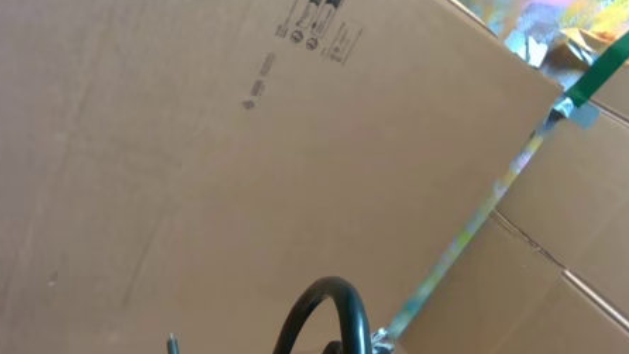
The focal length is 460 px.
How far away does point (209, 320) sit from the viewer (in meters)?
0.79

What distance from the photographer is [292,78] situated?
604mm

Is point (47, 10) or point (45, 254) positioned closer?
point (47, 10)

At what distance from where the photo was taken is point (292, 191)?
715 mm

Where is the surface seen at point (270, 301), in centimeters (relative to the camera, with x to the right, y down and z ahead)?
(-7.9, 22.7, 84.0)

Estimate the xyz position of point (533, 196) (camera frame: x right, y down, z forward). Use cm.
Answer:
(48.2, 4.3, 96.0)

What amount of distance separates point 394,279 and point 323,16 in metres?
0.64

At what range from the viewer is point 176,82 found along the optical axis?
53.6 cm

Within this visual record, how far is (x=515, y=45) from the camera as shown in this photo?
41.04 inches

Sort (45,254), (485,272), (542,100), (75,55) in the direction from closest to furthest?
(75,55) < (45,254) < (542,100) < (485,272)

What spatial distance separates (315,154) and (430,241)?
0.44 metres

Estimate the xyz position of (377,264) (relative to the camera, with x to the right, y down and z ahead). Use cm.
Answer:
(13.3, 18.3, 94.6)

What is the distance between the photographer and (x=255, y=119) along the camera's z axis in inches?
24.09

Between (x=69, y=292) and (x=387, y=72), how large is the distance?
1.711 feet

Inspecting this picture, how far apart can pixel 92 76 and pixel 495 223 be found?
859mm

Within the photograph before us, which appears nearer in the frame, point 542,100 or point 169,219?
point 169,219

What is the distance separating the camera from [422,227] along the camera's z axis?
953 millimetres

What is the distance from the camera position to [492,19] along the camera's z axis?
1.11 m

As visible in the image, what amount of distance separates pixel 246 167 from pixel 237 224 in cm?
10.2

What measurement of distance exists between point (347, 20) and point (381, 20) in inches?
2.06

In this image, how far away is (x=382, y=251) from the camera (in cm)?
93.3

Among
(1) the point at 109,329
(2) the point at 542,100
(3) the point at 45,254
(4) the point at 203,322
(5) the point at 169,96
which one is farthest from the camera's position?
(2) the point at 542,100
